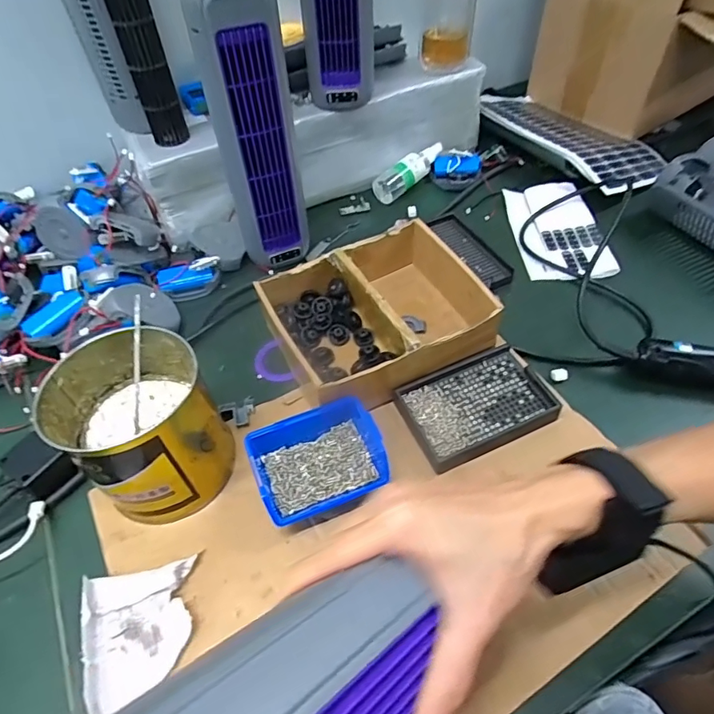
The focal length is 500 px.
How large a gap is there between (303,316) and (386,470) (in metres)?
0.21

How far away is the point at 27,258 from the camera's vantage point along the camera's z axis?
0.62 meters

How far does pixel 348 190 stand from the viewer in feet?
2.42

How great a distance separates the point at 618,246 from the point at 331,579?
582 mm

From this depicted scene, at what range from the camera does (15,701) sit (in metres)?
0.35

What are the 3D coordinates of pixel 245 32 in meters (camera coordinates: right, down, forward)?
(-0.100, -0.291, 0.448)

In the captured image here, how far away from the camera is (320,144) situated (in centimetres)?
68.6

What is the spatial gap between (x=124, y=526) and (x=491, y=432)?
1.112ft

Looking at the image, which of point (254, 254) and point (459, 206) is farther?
point (459, 206)

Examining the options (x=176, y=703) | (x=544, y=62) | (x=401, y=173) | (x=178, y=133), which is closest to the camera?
(x=176, y=703)

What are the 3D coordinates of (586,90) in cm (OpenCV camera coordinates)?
(37.6, -43.7, 82.0)

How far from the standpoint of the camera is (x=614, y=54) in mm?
756

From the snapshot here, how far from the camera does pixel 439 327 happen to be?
22.03 inches

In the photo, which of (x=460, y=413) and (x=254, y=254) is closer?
(x=460, y=413)

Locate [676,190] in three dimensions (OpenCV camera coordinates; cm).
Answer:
(40.5, -21.2, 63.3)

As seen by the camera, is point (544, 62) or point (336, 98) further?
point (544, 62)

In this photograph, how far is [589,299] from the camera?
0.59 meters

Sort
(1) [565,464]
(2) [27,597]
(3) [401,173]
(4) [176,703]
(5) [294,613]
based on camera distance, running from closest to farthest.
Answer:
(4) [176,703] < (5) [294,613] < (1) [565,464] < (2) [27,597] < (3) [401,173]

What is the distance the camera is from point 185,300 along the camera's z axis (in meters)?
0.61

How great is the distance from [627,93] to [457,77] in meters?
0.28

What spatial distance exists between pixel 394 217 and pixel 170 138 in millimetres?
308

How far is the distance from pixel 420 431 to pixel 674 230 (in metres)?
0.48

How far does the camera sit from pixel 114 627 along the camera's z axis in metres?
0.38
